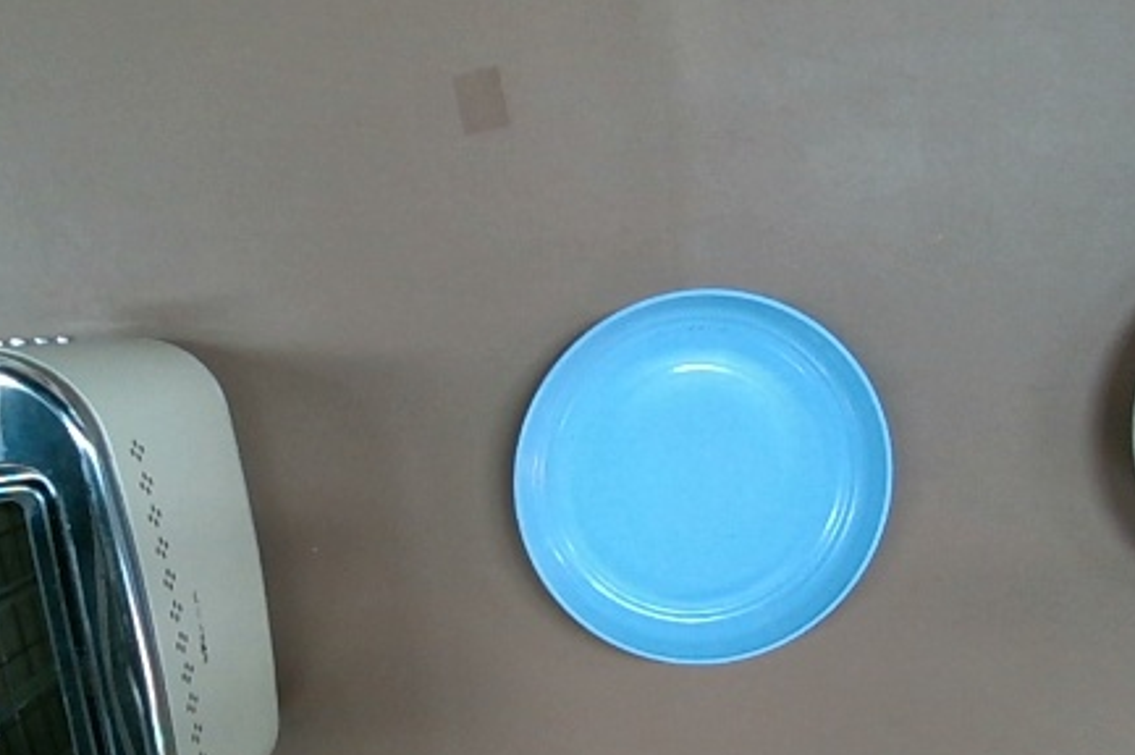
**Question:** Tell me the width of the blue plate near (703, 460) in the real world. Roughly is fine.
**Answer:** 20 centimeters.

**Question:** Camera-to-toaster near (45, 486) range? Roughly is fine.
**Answer:** 36 centimeters.

**Question:** Please give distance of the blue plate near (703, 460) from the toaster near (45, 486). Roughly is fine.
**Answer:** 32 centimeters.

